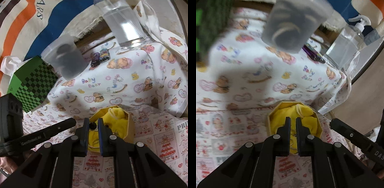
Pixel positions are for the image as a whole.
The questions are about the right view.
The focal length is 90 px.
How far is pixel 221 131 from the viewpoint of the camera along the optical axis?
127 millimetres

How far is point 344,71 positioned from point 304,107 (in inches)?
7.16

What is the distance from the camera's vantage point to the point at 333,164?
0.05 m

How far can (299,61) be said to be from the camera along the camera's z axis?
0.442ft

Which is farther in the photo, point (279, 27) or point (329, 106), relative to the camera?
point (329, 106)

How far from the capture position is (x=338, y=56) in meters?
0.22

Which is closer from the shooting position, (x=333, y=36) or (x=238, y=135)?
(x=238, y=135)

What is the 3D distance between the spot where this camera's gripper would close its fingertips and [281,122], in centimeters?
5.8

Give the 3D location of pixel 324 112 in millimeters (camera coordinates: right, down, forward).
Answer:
(164, 85, 394)

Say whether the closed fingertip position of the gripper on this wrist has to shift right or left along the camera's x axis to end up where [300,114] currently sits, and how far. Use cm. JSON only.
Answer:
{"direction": "right", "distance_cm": 2.1}

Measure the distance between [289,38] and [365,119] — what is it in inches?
14.15

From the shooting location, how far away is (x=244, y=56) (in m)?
0.09

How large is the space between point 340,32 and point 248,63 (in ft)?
0.81

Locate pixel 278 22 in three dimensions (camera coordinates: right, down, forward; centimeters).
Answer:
(-1.7, -9.9, 9.3)

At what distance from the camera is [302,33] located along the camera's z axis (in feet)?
0.36

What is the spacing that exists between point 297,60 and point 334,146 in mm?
126

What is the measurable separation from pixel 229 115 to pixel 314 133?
7.80 inches

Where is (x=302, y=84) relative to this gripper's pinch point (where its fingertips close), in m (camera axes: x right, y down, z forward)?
(0.023, -0.059, 0.048)

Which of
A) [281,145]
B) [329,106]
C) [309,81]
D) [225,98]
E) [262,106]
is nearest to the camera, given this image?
[281,145]

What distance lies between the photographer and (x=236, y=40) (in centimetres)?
8.9

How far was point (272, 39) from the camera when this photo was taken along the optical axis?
0.11 meters

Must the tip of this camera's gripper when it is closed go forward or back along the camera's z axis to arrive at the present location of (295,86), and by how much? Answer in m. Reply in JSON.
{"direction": "forward", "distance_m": 0.057}

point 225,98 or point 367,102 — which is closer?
point 225,98

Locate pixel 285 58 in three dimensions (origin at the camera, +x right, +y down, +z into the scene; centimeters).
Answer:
(-0.7, -5.1, 12.0)

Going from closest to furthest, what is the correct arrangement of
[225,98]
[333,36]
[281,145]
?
[281,145]
[225,98]
[333,36]

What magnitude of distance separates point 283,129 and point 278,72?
8.5 cm

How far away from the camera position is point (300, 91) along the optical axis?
21.0 cm
